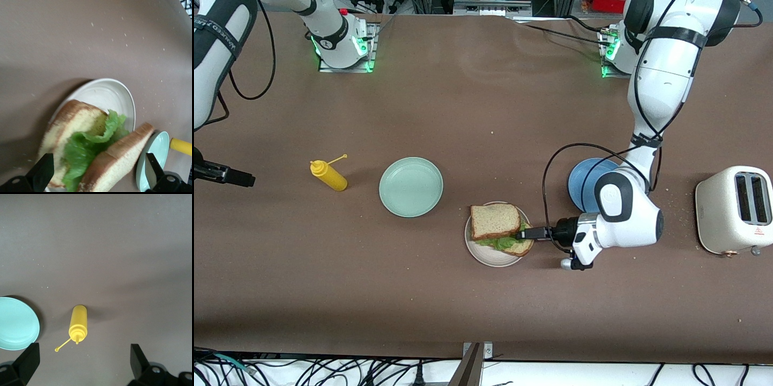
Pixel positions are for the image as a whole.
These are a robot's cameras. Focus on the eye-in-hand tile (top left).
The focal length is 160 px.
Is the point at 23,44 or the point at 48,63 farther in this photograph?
the point at 48,63

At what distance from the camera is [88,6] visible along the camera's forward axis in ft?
0.718

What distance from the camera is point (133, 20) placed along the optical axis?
29.7 centimetres

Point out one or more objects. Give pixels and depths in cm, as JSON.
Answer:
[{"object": "top slice", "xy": [118, 158], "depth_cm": 17.8}]

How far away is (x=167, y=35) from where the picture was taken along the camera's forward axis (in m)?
0.420

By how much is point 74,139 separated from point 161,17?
370mm

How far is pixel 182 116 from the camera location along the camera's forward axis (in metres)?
0.709

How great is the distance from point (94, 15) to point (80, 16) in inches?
1.09

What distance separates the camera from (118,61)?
0.288 metres

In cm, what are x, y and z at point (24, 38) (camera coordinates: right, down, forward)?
(-7.5, -6.1, 17.0)

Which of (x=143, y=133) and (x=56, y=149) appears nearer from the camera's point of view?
(x=56, y=149)

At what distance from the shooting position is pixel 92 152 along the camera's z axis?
19.2 cm

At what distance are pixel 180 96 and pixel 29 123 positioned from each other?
2.020 feet

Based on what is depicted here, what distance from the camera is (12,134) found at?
0.180 m

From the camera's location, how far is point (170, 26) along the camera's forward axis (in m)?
0.425

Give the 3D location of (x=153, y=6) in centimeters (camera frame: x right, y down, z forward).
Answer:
(13.2, -20.4, 34.2)

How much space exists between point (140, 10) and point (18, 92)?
0.279 m

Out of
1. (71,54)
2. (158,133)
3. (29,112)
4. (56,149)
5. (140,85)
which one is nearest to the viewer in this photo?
(56,149)
